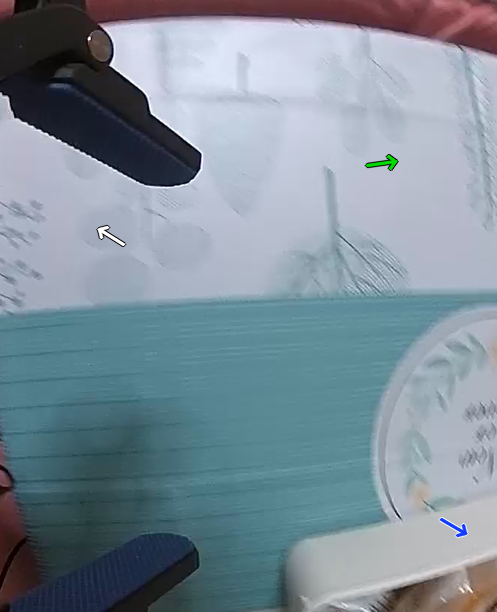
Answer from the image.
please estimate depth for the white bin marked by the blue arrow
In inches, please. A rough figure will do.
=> 10 inches.
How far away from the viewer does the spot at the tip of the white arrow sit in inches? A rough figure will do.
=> 11 inches.
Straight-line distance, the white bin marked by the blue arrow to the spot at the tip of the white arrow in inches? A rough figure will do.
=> 12 inches.
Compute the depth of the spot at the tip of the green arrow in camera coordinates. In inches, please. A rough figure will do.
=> 12 inches.
